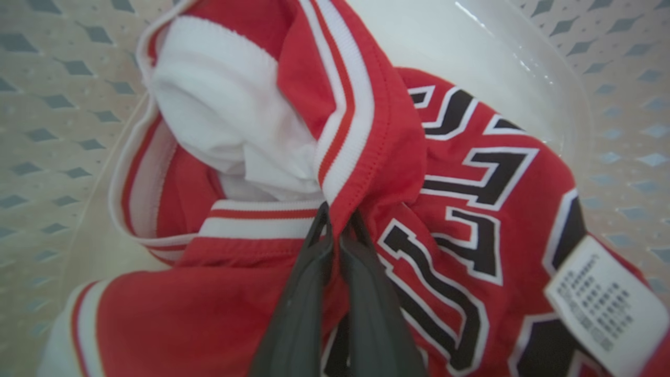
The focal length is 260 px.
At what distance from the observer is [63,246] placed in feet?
0.347
